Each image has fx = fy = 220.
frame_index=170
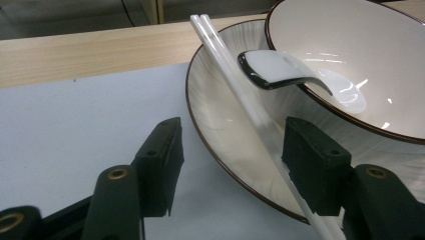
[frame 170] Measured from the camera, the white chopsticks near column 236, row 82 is 0.12 m away.
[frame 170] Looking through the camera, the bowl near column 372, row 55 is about 0.15 m away.
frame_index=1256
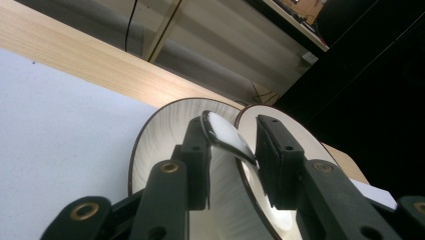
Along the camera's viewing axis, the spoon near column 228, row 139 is 0.08 m out.
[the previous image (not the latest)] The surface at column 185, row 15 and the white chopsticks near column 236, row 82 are 1.60 m apart.
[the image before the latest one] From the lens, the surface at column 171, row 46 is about 0.25 m away.
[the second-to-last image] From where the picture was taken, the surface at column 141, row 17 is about 1.41 m away.
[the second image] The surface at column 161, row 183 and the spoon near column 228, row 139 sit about 0.03 m from each other.
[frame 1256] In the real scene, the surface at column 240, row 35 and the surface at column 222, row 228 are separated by 1.41 m, point to point.
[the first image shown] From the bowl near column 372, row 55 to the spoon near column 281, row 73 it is 0.12 m.
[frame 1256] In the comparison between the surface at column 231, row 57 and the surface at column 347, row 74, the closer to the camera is the surface at column 347, row 74.
